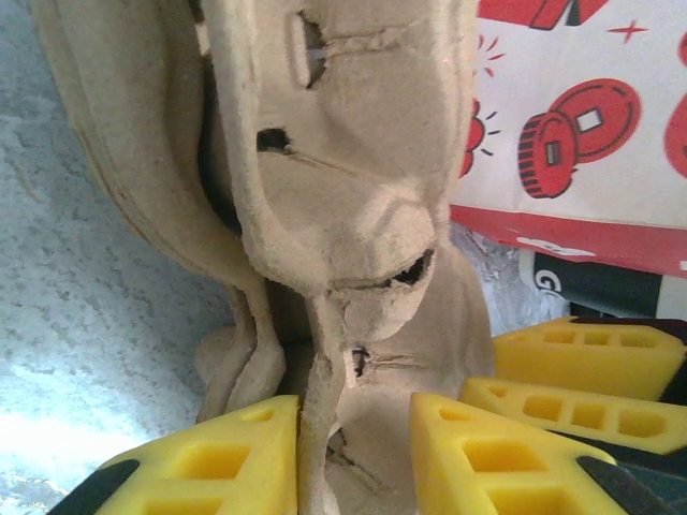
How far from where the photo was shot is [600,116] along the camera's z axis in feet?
0.517

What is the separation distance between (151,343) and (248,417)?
0.210 ft

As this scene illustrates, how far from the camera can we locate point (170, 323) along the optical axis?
13.0 centimetres

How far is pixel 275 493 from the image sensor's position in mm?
64

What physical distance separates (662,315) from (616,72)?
0.170 metres

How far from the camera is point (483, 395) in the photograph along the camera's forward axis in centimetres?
12.7

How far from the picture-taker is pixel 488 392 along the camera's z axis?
128 mm

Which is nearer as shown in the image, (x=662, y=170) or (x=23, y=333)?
(x=23, y=333)

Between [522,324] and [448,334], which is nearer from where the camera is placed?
[448,334]

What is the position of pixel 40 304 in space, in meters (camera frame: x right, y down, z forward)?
(-0.078, 0.012, 0.105)

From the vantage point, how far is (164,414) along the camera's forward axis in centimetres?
13.4

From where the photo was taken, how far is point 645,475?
91 mm

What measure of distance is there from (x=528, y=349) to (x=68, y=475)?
0.147m

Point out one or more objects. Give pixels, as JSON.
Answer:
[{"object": "cardboard carrier", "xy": [344, 215]}]

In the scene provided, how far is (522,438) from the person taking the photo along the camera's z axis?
6.9 cm

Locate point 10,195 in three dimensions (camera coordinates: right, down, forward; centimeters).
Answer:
(-7.8, -1.4, 9.6)

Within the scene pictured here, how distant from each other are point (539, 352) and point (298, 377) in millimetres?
93

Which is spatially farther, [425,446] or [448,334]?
[448,334]
